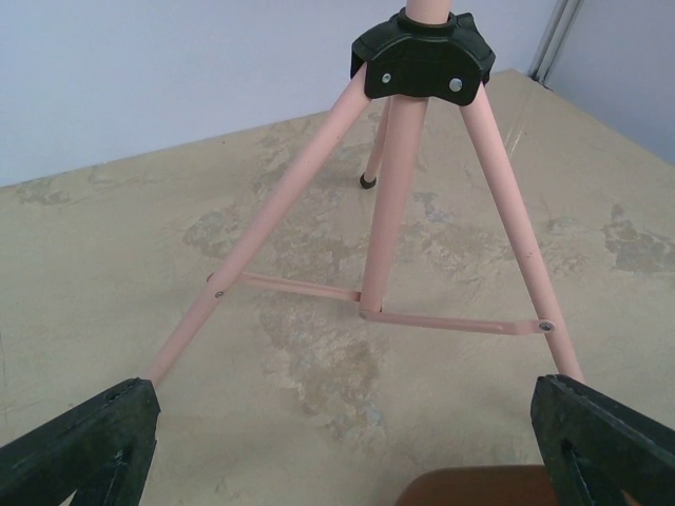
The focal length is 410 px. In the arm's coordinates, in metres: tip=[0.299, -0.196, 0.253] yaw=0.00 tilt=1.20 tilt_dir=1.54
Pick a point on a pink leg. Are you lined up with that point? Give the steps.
Pink leg: pixel (481, 125)
Where the gripper would land if it went straight down: below the picture
Error right in the picture ≈ 0.066 m
Error up in the picture ≈ 0.136 m
Picture right, in the arm's axes = (cos(yaw), sin(yaw)) = (cos(0.00), sin(0.00)) = (1.000, 0.000)
Picture up, in the arm's axes = (-sin(yaw), cos(yaw)) = (0.000, 1.000)
Move = error right * picture right + error up * picture up = 0.066 * (1.000, 0.000) + 0.136 * (0.000, 1.000) = (0.066, 0.136) m
New position = tip + move = (0.299, -0.196) + (0.066, 0.136) = (0.365, -0.060) m
Distance to move = sqrt(0.066^2 + 0.136^2) = 0.151 m
Lined up (within 0.02 m)? 0.151 >= 0.02, so no
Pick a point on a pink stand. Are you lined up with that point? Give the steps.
Pink stand: pixel (399, 132)
Where the gripper would land if it went straight down: below the picture
Error right in the picture ≈ 0.031 m
Error up in the picture ≈ 0.154 m
Picture right, in the arm's axes = (cos(yaw), sin(yaw)) = (cos(0.00), sin(0.00)) = (1.000, 0.000)
Picture up, in the arm's axes = (-sin(yaw), cos(yaw)) = (0.000, 1.000)
Move = error right * picture right + error up * picture up = 0.031 * (1.000, 0.000) + 0.154 * (0.000, 1.000) = (0.031, 0.154) m
New position = tip + move = (0.299, -0.196) + (0.031, 0.154) = (0.330, -0.042) m
Distance to move = sqrt(0.031^2 + 0.154^2) = 0.157 m
Lined up (within 0.02 m)? 0.157 >= 0.02, so no
